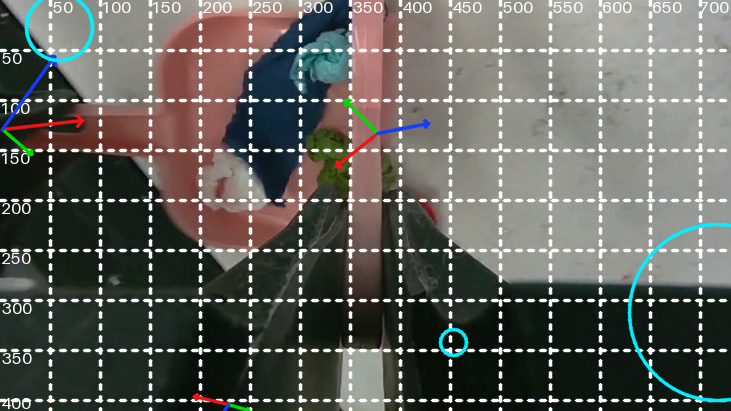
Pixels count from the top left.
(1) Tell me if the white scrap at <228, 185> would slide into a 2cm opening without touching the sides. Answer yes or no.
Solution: no
